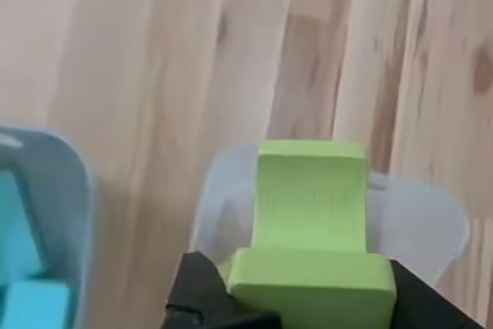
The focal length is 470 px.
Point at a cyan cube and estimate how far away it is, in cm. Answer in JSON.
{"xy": [38, 297], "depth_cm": 24.6}
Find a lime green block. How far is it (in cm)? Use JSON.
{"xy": [326, 288], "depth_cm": 8.2}
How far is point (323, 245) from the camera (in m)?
0.117
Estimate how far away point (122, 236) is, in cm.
29.0
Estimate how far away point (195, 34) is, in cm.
31.1
